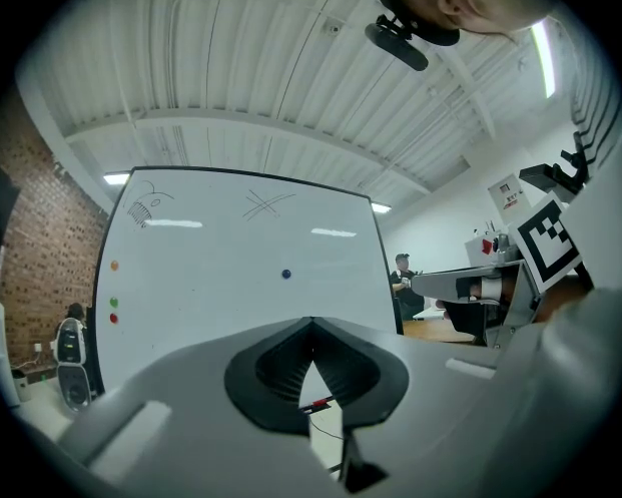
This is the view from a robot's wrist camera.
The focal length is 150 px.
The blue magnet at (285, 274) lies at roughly 503 millimeters from the camera.
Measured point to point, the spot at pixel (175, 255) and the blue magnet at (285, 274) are 363 millimeters apart.
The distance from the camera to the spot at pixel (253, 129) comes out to 1216 millimeters.
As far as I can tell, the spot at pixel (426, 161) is 2010 millimeters from the camera.
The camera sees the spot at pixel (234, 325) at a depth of 392 millimeters.
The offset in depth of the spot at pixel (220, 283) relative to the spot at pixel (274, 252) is -100 millimeters.
